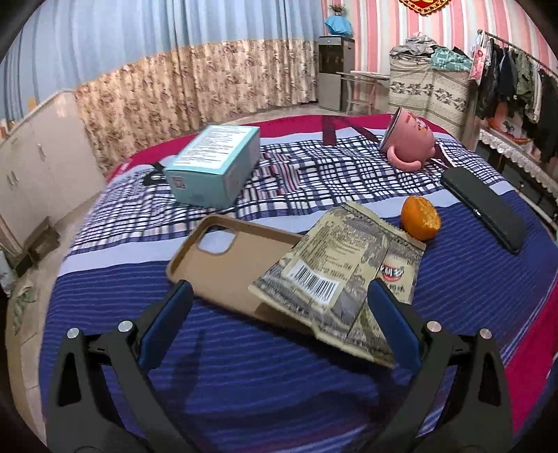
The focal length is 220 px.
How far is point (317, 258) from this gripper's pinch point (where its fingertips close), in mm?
32

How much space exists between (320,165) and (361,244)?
12.5cm

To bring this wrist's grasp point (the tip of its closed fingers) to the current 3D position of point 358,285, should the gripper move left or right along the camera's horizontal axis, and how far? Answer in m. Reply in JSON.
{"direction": "right", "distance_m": 0.051}

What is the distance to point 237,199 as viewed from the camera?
0.218 m

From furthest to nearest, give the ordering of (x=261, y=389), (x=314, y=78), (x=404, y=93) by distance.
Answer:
1. (x=314, y=78)
2. (x=404, y=93)
3. (x=261, y=389)

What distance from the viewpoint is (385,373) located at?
0.094 metres

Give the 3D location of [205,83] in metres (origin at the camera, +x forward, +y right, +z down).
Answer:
(1.780, -0.753, -1.414)

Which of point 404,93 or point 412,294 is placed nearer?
point 412,294

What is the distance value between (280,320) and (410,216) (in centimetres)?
13.8

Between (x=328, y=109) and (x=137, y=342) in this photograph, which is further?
(x=328, y=109)

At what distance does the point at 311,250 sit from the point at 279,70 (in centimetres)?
272.3

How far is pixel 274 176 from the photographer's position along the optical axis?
0.243m

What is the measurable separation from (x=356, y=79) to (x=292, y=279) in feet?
8.598

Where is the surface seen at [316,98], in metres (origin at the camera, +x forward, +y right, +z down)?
(2.611, 0.524, -1.711)

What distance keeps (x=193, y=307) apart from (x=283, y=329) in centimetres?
6.5

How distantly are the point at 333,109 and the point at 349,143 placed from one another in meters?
2.559

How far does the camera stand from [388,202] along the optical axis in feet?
0.693

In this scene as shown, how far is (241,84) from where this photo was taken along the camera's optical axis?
203.7 centimetres

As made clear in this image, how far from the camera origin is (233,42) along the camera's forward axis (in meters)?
1.649

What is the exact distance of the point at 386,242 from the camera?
0.163m

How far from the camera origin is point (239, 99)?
214.0 centimetres

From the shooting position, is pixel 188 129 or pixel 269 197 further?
pixel 188 129

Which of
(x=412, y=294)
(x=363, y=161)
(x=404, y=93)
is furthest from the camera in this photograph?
(x=404, y=93)

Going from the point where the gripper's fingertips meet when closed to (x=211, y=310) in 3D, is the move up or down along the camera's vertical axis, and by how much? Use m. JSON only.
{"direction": "down", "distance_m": 0.027}

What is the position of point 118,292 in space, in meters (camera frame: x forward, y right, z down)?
(0.136, -0.134, 0.059)

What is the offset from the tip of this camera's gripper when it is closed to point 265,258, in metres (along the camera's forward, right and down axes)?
(0.036, -0.010, -0.006)

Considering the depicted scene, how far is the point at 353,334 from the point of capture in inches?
4.10
